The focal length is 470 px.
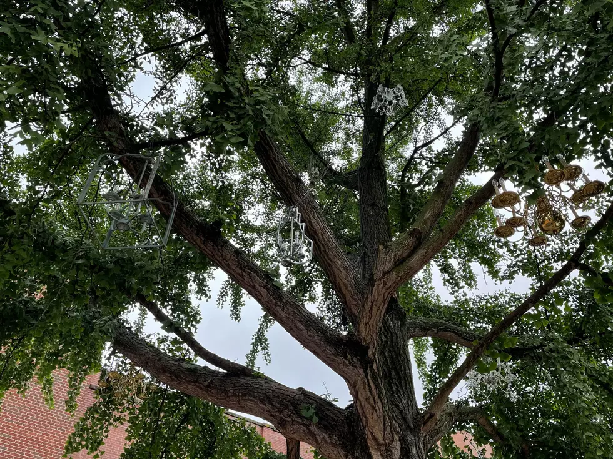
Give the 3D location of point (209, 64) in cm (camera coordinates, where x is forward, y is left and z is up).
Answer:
(558, 115, 198)

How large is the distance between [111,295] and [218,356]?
1.49 metres

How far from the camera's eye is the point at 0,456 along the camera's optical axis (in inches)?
292

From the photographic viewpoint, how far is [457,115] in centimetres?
475

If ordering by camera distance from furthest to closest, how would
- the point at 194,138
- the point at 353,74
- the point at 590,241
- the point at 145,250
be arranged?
the point at 353,74
the point at 145,250
the point at 194,138
the point at 590,241

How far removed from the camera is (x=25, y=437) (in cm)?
787

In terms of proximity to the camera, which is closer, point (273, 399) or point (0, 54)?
point (0, 54)

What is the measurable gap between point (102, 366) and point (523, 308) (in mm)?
5209

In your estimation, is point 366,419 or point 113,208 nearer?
point 113,208

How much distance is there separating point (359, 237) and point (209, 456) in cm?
363

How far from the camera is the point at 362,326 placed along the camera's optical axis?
4055mm

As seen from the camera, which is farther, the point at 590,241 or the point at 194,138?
the point at 194,138

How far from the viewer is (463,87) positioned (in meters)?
6.02

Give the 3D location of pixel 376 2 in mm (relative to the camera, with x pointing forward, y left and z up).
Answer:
(5973, -890, 2897)

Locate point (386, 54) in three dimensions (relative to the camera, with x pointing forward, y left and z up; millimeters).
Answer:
(5168, -881, 1941)

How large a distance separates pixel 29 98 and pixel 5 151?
4.35 ft

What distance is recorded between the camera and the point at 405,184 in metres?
6.16

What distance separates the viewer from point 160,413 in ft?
20.4

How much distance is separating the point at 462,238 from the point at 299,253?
3.84 meters

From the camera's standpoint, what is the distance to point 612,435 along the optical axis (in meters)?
4.67

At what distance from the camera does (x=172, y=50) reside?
500 cm

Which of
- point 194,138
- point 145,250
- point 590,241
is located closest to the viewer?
point 590,241

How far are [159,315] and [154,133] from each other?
2490 millimetres
